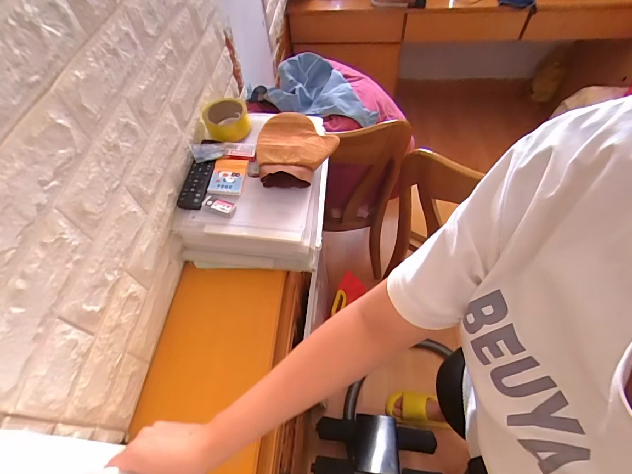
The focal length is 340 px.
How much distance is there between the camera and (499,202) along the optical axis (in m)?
0.28

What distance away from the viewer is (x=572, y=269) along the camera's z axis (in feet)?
0.74

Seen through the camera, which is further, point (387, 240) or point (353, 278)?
point (387, 240)

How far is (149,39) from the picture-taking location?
0.55 metres

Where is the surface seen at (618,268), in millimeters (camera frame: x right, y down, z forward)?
(181, 19, 204)

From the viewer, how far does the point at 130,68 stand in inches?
19.64

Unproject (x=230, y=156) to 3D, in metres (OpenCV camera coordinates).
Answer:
(-0.170, -0.160, 0.681)

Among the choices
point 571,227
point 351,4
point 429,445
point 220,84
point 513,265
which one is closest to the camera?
point 571,227

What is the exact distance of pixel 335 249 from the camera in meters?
1.70

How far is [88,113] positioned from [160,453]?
40.5 cm

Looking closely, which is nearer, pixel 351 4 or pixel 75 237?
pixel 75 237

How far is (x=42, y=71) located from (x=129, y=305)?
31.5cm

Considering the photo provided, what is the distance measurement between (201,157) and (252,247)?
0.682 feet

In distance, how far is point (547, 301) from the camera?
0.795 feet

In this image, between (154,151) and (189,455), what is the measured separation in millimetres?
443

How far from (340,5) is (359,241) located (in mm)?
1086

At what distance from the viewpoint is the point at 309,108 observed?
96.5 cm

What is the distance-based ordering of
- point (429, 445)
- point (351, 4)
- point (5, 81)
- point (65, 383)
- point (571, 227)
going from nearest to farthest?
point (571, 227) → point (5, 81) → point (65, 383) → point (429, 445) → point (351, 4)

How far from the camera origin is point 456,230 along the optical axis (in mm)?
302

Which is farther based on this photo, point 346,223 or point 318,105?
point 346,223

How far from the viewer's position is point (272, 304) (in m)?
0.79

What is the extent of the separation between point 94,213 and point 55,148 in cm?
9.0

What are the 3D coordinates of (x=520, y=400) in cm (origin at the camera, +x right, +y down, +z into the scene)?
(16.5, 13.2, 27.5)
